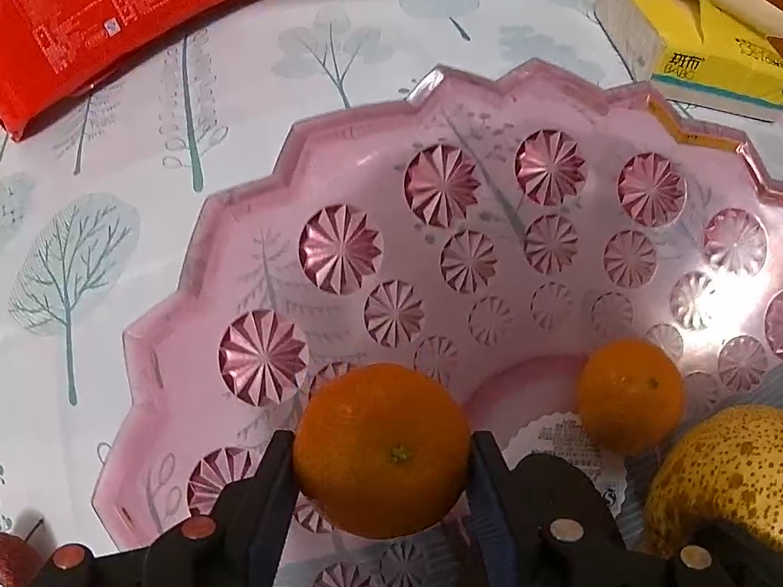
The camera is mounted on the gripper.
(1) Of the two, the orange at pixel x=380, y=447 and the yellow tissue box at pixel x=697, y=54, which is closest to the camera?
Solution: orange
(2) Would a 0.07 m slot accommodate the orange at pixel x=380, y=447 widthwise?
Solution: yes
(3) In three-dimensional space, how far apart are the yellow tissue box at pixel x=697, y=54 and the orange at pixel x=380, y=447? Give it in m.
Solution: 0.281
